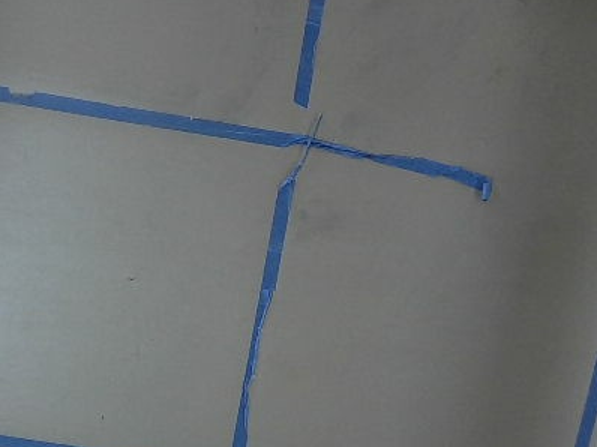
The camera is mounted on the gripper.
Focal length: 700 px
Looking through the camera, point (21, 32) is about 17.1 in away.
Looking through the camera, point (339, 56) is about 17.9 in away.
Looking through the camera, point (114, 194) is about 17.9 in away.
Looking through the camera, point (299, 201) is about 18.3 in away.
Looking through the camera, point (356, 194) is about 18.4 in away.
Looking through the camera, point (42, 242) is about 17.9 in away.
